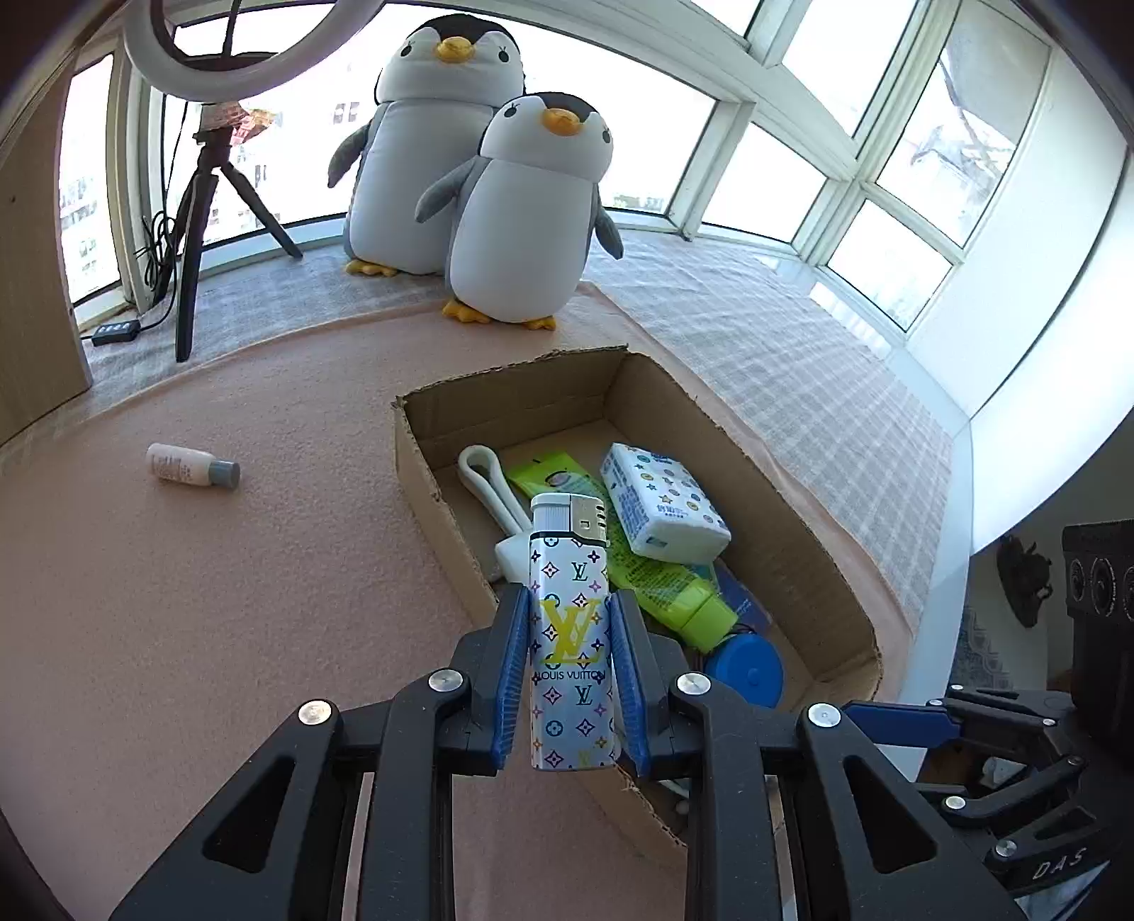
Which side of the small white bottle at (195, 462), right or left from the camera's view, is farther from the soft tissue pack at (667, 516) for a hand to reach in?
Answer: left
Compared with the small white bottle at (195, 462), which side edge of the frame is the soft tissue pack at (667, 516) farther from, right or left?
Answer: left
